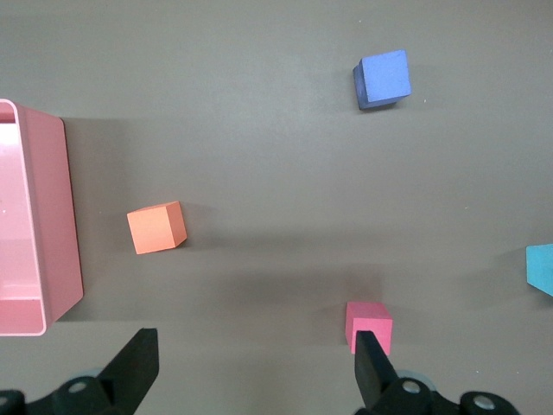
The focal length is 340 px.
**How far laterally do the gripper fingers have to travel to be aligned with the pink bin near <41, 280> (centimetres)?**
left 31.7 centimetres

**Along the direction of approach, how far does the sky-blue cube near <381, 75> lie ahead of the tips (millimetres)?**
299 millimetres

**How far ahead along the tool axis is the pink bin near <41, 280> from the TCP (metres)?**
0.286 metres

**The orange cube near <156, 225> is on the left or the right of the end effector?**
left

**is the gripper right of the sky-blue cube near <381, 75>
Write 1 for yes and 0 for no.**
0

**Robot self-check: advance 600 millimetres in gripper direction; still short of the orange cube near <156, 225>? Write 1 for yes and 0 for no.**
0

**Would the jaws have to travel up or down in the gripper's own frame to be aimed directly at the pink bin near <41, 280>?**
down

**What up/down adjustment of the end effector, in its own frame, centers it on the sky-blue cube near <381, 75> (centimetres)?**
up 21.7 centimetres

